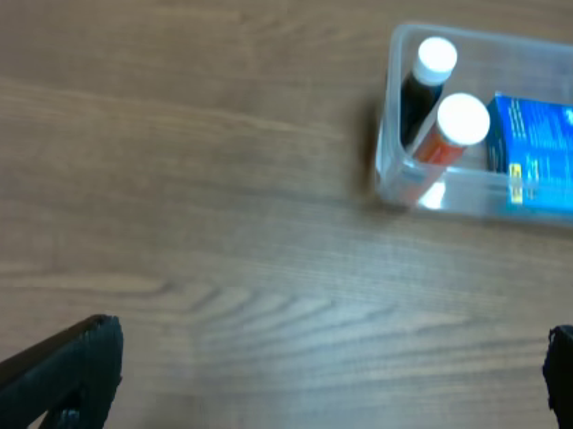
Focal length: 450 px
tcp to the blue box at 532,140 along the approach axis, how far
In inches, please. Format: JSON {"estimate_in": 12.2}
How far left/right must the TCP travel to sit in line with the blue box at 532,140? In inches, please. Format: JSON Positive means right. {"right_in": 7.2}
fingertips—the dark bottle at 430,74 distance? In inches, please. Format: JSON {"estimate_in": 10.6}
